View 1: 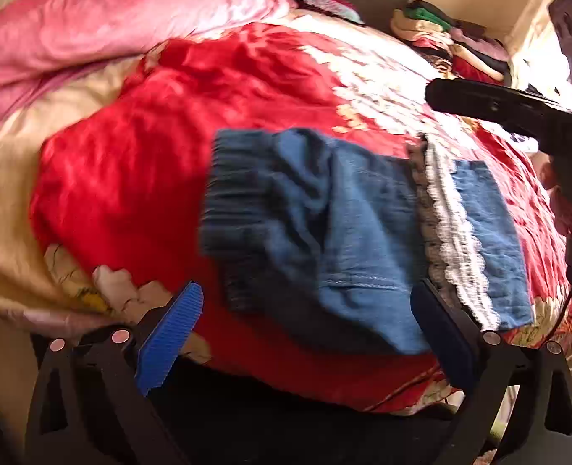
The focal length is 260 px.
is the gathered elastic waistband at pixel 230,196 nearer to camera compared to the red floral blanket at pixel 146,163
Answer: yes
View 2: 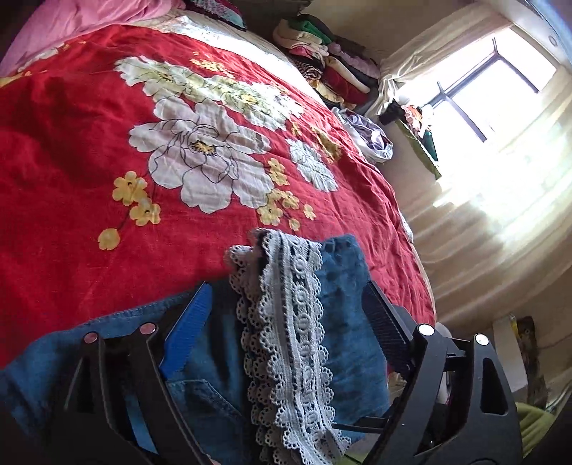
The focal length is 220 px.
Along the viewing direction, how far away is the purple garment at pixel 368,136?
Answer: roughly 1496 mm
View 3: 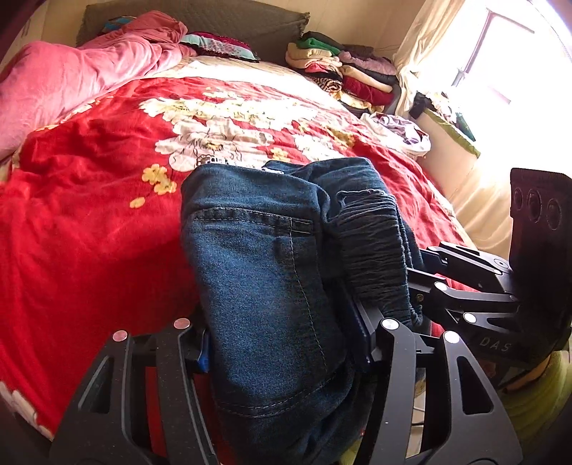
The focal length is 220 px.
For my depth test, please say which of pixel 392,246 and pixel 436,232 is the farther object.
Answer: pixel 436,232
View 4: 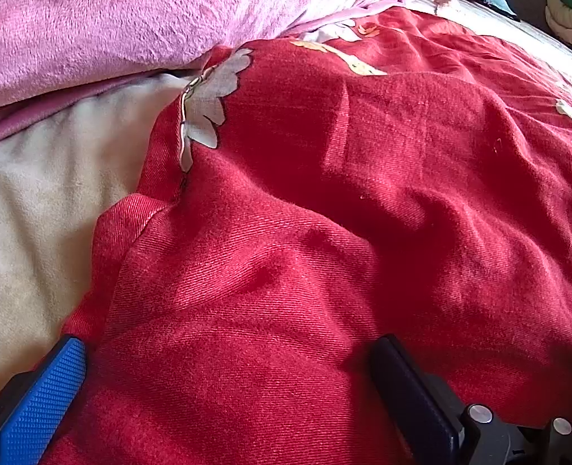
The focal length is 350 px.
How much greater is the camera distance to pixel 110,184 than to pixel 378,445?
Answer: roughly 63 mm
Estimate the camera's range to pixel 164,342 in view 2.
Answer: roughly 65 mm
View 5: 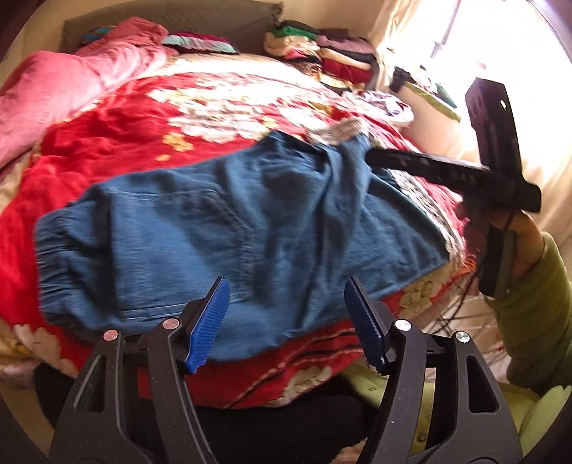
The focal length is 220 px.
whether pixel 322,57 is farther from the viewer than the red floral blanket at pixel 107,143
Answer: yes
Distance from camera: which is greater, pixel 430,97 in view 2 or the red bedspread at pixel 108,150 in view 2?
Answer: pixel 430,97 in view 2
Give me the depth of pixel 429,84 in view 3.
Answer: roughly 1464 mm
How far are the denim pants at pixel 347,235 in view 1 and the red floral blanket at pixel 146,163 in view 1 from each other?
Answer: roughly 164 mm
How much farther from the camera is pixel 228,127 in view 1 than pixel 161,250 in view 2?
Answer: 87 mm
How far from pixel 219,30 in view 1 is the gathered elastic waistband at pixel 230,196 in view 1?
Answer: roughly 556 mm
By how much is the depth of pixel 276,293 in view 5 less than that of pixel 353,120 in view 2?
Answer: 1390 mm
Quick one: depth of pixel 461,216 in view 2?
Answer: roughly 1184 mm
